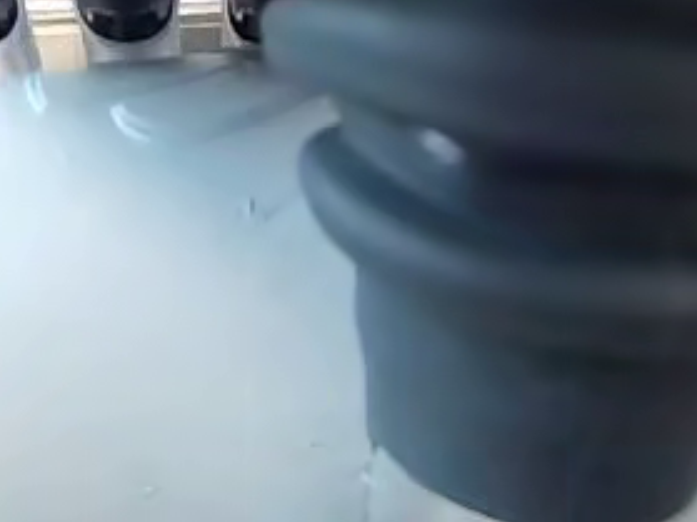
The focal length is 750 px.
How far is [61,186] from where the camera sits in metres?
0.094

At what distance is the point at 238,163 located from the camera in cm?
9.7

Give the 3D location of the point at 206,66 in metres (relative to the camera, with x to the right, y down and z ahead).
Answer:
(-0.021, -0.029, 0.110)

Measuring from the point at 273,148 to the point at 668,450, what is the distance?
0.057 metres

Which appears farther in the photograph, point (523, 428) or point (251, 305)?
point (251, 305)

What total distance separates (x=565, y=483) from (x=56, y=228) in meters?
0.065

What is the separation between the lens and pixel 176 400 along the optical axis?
89mm

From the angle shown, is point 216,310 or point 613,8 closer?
point 613,8

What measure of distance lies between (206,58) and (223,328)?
0.045 meters

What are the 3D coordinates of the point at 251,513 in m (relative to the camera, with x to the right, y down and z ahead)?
(-0.012, 0.030, 0.090)

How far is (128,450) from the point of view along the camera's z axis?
0.089 metres

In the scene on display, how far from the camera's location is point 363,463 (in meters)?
0.089

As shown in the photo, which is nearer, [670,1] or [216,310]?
[670,1]

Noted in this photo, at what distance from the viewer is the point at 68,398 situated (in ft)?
0.288

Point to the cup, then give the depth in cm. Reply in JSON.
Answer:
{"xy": [121, 395], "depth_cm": 8.9}

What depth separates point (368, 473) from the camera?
3.42 inches

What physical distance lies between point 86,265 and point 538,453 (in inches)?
2.21

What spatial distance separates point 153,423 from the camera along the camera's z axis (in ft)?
0.292
